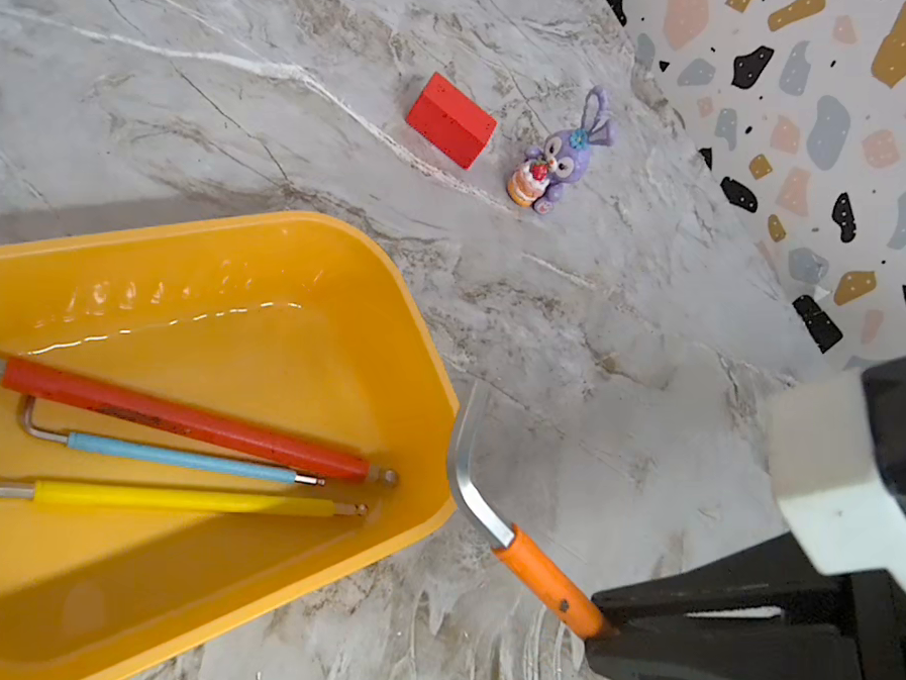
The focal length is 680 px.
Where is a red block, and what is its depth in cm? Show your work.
Pixel: (442, 116)
Edges: (420, 95), (483, 148)
Span in the image = sqrt((483 - 420)^2 + (148 - 95)^2) = 82 px
True span: about 5.7 cm
Distance from the camera = focal length * true span / span in the image = 680 * 5.7 / 82 = 47.3 cm
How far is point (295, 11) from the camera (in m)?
0.49
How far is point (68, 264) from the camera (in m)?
0.29
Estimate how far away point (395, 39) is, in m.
0.52
